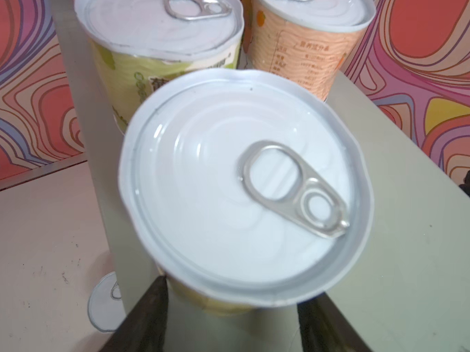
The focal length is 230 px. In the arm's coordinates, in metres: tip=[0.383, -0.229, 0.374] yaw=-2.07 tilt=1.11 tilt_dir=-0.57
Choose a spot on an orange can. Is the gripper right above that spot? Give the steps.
Orange can: pixel (313, 11)
Where the gripper would land: (228, 291)
Gap right in the picture ≈ 0.039 m
Gap up in the picture ≈ 0.124 m
Picture right, in the arm's axes = (cos(yaw), sin(yaw)) = (cos(-2.07), sin(-2.07)) = (-0.479, -0.878)
Picture up, in the arm's axes = (-sin(yaw), cos(yaw)) = (0.878, -0.479)
Move = gap right × picture right + gap up × picture up = 0.039 × (-0.479, -0.878) + 0.124 × (0.878, -0.479) = (0.090, -0.094) m
Goal = tip + move = (0.383, -0.229) + (0.090, -0.094) = (0.473, -0.323) m
Distance to move = √(0.090² + (-0.094)²) = 0.130 m
Lined up (within 0.02 m)? 0.130 ≥ 0.02, so no
